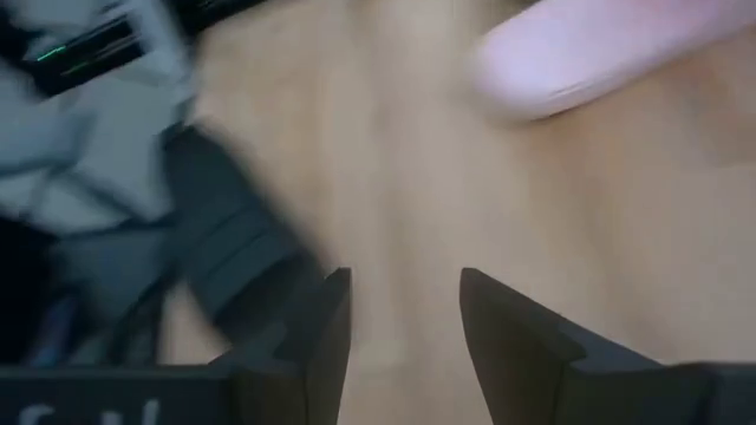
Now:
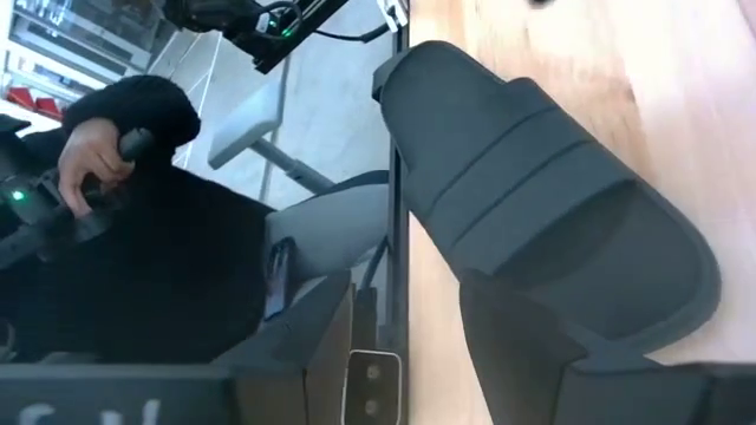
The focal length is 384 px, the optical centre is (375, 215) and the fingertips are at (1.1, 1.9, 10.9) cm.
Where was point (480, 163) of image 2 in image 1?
[222, 230]
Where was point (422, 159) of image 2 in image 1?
[187, 220]
